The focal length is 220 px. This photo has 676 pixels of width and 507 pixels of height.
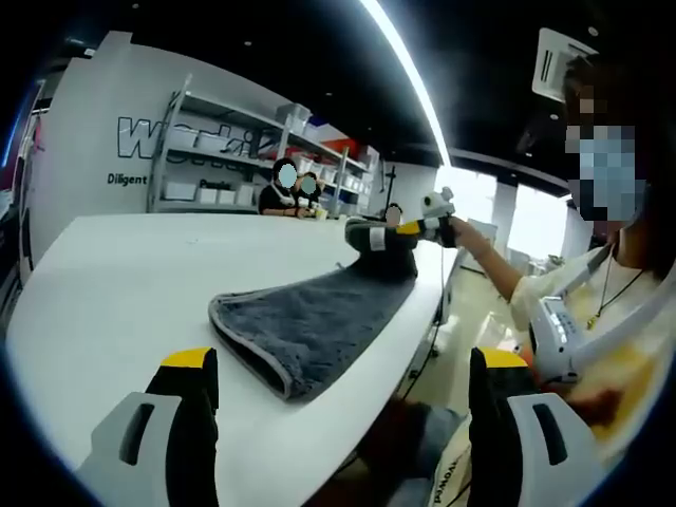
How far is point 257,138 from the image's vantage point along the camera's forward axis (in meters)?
2.856

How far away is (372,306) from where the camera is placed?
1.145ft

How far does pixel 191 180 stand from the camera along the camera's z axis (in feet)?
7.362

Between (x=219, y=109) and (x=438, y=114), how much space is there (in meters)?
3.618

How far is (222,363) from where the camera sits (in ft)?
0.558

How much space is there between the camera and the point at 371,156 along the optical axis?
201.60 inches

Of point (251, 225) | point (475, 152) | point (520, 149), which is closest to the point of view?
point (251, 225)

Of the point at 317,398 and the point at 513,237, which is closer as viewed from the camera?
the point at 317,398

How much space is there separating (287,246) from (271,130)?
9.033ft

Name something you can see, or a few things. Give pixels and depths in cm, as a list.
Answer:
- dark grey towel (312, 322): 25.9 cm

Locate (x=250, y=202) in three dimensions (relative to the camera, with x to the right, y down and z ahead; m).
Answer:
(-1.195, -0.670, 2.723)

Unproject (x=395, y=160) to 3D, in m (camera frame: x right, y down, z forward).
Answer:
(1.639, -2.843, 6.283)

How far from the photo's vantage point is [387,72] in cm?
230.3

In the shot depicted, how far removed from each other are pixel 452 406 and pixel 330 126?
4963 mm

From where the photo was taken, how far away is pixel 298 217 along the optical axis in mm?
1665

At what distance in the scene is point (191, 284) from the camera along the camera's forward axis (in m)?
0.298

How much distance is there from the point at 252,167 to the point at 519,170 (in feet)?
19.190

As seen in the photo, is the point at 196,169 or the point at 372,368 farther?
the point at 196,169
